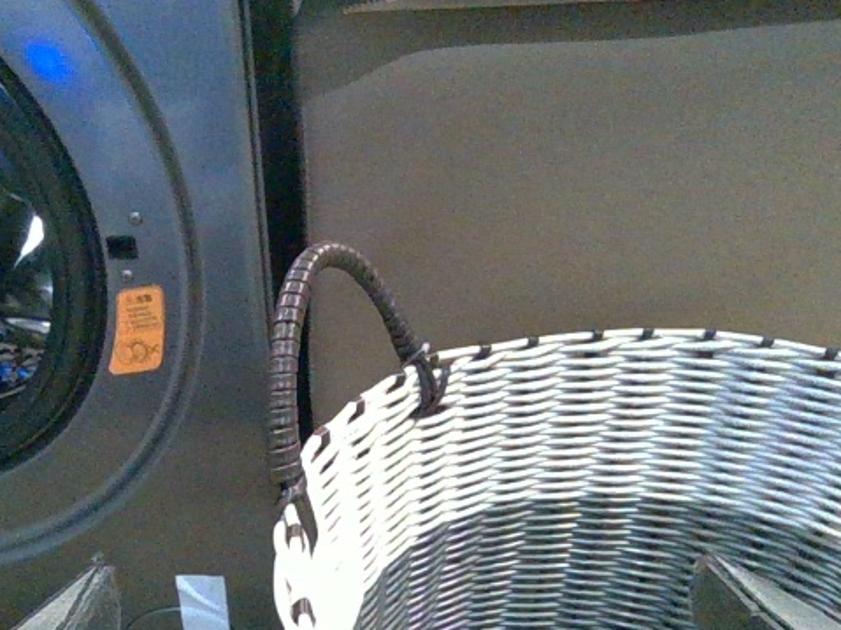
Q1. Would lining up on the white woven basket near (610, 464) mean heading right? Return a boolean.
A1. True

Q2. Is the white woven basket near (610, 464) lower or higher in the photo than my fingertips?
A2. Higher

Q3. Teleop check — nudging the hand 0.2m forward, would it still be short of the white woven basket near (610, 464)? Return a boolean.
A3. True

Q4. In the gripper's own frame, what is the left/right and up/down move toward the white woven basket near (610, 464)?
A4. 0.179m to the right, then 0.191m down

